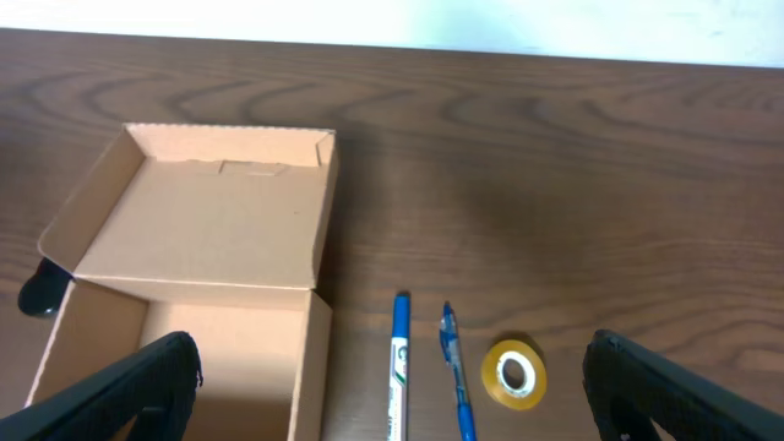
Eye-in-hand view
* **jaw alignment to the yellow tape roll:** right 114 millimetres and down 213 millimetres
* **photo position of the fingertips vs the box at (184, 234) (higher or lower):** lower
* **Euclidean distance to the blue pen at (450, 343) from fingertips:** 294 millimetres
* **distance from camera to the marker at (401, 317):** 375 millimetres
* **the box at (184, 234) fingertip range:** 292 millimetres
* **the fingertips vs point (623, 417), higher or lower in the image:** higher
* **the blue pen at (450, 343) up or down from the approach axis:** down
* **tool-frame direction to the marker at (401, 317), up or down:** down
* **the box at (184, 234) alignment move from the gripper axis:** left 172 millimetres and down 78 millimetres
